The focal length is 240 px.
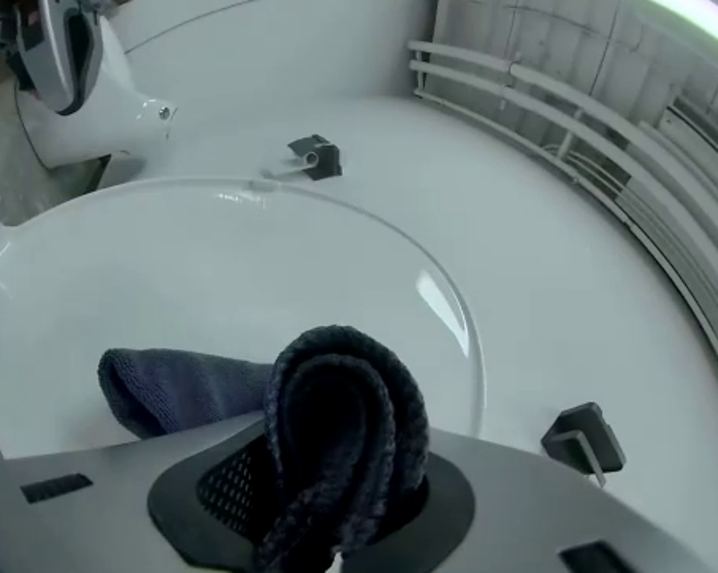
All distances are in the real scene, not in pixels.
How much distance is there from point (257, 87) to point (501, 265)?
5.702 feet

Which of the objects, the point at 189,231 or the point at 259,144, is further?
the point at 259,144

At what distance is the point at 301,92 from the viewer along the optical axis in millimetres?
1428

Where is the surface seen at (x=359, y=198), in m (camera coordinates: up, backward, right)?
(0.282, -0.751, 0.005)

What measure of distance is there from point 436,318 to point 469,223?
66.3 cm

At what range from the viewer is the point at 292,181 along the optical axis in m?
0.781

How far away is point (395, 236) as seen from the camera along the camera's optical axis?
0.251 meters

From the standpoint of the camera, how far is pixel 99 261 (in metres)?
0.135

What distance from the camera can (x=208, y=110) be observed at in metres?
1.136

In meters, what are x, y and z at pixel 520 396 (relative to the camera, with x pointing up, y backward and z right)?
(-0.220, -0.434, 0.338)

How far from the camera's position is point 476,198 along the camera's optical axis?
2.835 ft

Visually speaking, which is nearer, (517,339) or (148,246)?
(148,246)

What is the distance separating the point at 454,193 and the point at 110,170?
1.757 meters

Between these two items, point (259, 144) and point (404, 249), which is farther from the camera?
point (259, 144)

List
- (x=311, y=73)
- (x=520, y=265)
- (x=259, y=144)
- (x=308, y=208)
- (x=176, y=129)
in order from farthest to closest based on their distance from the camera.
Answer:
1. (x=311, y=73)
2. (x=176, y=129)
3. (x=259, y=144)
4. (x=520, y=265)
5. (x=308, y=208)

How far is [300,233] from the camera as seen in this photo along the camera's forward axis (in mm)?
224

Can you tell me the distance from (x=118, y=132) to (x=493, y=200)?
150.0cm

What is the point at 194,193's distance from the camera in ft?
0.656

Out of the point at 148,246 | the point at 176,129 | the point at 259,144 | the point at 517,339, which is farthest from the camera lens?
the point at 176,129

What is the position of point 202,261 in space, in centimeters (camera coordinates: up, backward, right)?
(2.3, -18.4, -13.8)

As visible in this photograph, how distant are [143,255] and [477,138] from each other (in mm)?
1816

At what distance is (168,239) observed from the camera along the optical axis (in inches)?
6.87

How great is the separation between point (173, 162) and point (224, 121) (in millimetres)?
599
